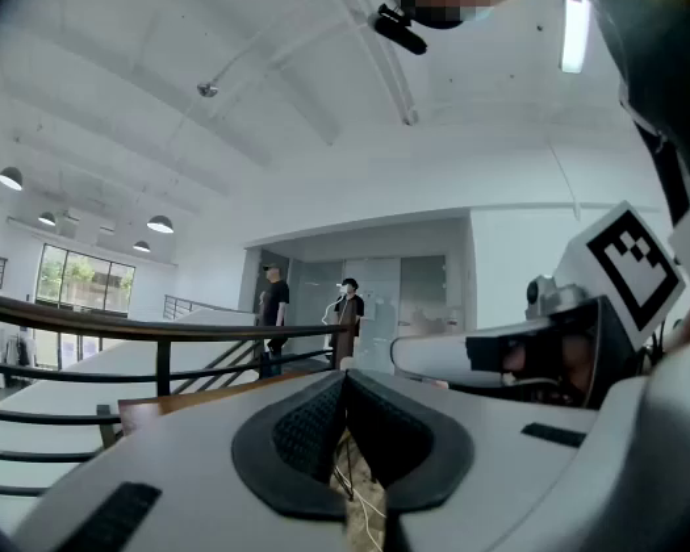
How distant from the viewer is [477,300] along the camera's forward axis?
4.720 ft

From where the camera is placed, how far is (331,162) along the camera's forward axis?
2.472m

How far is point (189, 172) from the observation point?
3123 millimetres

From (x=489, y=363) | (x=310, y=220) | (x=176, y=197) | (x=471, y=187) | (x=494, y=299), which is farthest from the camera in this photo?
(x=176, y=197)

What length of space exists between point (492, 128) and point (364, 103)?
1497mm

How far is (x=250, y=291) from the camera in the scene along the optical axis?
3602 mm

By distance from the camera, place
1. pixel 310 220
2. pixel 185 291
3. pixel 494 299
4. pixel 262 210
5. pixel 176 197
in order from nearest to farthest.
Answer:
pixel 494 299 < pixel 310 220 < pixel 262 210 < pixel 176 197 < pixel 185 291

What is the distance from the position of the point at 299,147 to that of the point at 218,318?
2818 mm

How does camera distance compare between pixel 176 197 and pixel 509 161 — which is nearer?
pixel 509 161

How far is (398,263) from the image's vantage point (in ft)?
12.546

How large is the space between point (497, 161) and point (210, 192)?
16.925 ft

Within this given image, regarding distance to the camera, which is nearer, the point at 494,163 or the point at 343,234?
the point at 494,163

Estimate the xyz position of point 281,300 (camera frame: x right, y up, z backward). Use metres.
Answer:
(-0.817, -0.314, -2.487)

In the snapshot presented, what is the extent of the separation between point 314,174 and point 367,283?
92.05 inches

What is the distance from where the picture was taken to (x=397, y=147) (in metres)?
2.022

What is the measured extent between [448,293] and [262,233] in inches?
129.21

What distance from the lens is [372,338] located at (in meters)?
3.782

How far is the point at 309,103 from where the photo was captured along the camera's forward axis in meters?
2.031

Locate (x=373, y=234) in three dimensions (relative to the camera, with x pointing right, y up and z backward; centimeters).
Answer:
(61.6, 88.8, -416.1)

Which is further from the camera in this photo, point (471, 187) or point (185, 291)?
point (185, 291)

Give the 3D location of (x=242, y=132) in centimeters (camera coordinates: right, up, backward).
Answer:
(-157.3, 222.7, -246.9)

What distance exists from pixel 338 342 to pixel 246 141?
3320mm

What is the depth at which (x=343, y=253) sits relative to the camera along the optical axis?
4.456m
